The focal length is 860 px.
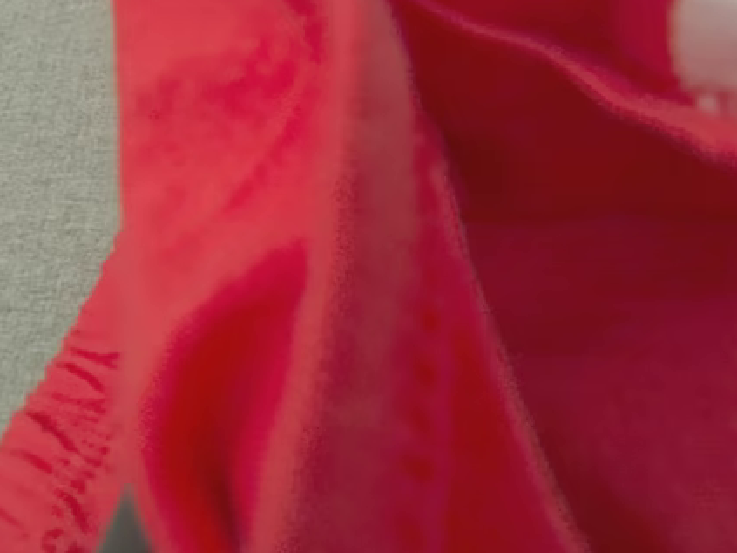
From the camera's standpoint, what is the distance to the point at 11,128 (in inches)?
8.45

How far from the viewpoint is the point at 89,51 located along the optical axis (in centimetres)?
20.6

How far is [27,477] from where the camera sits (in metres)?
0.132

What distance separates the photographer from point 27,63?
0.716 feet
